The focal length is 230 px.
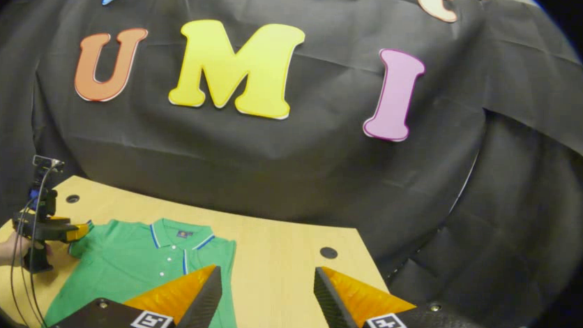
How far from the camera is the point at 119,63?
48.2 centimetres

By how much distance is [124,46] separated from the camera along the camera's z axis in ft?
1.526

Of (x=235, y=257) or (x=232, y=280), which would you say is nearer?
(x=232, y=280)

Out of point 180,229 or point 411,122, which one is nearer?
point 180,229

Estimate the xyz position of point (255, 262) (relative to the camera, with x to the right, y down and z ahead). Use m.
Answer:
(-0.084, 0.272, 0.493)

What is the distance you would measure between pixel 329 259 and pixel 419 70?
67.9 cm

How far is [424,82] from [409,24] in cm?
23.2

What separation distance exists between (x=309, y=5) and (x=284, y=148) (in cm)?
49.9

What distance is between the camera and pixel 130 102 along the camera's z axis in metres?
0.536

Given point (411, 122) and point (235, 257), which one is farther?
point (411, 122)

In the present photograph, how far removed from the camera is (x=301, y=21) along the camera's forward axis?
0.510 metres

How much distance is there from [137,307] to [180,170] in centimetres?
62.8

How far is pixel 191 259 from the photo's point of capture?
0.436m

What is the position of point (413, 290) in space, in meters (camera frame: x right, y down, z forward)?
(0.556, 0.612, 0.718)

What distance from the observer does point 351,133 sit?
613mm

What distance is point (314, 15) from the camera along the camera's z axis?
0.505 meters

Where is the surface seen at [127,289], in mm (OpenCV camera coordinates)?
(-323, 289, 288)

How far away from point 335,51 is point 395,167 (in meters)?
0.431

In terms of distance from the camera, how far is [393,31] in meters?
0.516

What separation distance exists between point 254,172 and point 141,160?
0.377 metres

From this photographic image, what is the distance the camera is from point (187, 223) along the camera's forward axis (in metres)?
0.574
